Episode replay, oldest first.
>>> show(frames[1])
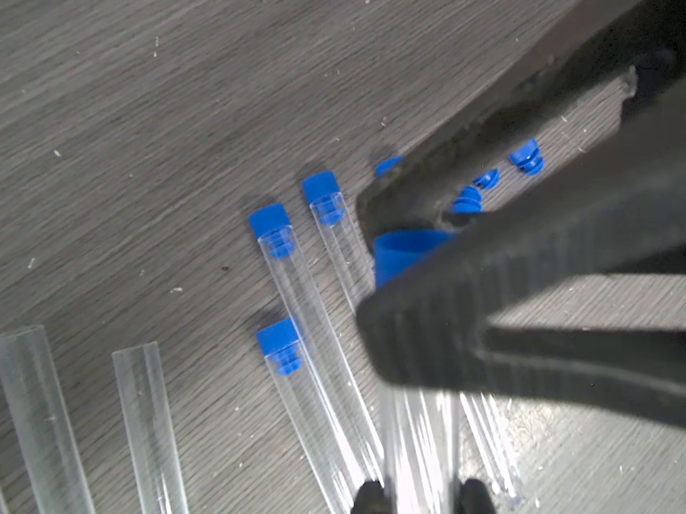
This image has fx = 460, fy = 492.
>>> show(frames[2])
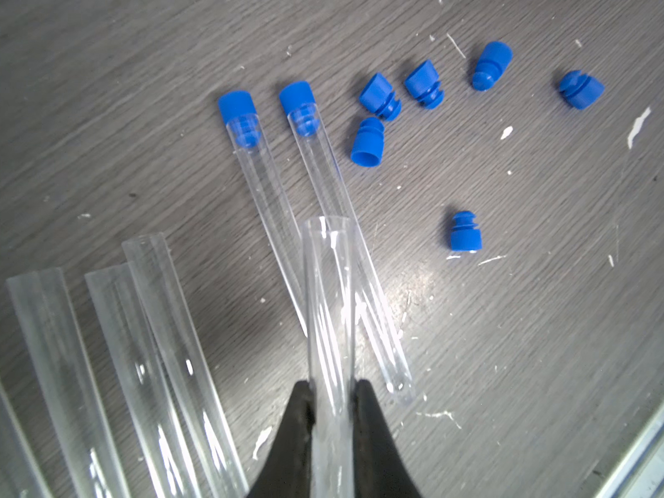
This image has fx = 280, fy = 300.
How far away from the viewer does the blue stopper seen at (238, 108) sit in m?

0.120 m

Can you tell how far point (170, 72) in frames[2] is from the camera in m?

0.122 m

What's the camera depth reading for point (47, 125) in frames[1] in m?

0.206 m

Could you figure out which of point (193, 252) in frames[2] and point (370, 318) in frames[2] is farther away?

Point (370, 318) in frames[2]

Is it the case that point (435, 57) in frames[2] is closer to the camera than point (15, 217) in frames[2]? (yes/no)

No

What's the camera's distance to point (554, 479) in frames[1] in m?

0.213 m

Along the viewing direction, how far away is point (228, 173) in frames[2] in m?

0.130 m

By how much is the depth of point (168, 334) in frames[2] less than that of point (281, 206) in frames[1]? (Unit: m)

0.077 m

